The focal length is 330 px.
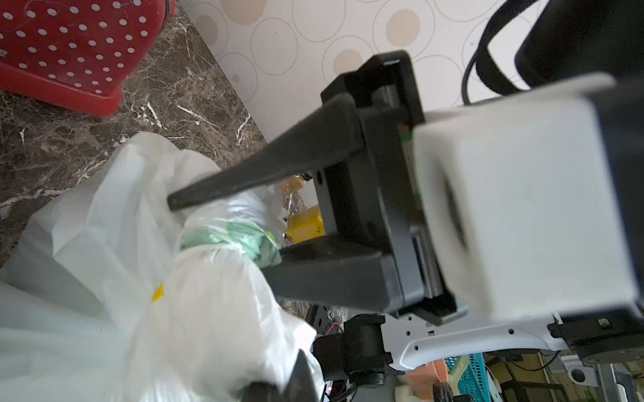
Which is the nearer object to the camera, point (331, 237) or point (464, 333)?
point (331, 237)

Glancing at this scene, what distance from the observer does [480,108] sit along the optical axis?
0.067 metres

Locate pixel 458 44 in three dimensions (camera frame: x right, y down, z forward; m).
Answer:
(0.234, -0.260, 0.599)

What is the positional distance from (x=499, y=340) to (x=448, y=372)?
555 mm

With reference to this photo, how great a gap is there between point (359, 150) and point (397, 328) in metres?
0.411

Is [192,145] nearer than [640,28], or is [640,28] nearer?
[640,28]

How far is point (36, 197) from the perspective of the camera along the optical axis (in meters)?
0.283

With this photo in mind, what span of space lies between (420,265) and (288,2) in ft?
2.046

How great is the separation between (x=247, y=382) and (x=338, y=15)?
64.9 centimetres

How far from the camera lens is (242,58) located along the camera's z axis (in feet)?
2.234

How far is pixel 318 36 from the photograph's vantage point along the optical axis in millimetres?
632

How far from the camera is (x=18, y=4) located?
22.0 centimetres

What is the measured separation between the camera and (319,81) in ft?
2.206

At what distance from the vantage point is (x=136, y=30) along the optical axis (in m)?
0.277

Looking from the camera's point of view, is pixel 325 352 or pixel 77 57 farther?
pixel 325 352

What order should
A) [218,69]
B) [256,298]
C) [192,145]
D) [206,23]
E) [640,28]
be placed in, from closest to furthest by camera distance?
[256,298] < [640,28] < [192,145] < [218,69] < [206,23]

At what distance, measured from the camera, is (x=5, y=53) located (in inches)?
9.80

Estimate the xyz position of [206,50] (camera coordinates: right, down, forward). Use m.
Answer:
(-0.230, -0.278, 0.605)

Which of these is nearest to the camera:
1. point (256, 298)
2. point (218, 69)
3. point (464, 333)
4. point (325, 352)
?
point (256, 298)

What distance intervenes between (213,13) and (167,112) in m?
0.309

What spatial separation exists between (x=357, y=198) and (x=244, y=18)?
0.640 meters

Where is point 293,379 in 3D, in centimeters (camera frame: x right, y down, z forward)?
(-0.7, 4.0, 8.1)

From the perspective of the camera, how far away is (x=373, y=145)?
0.126 meters
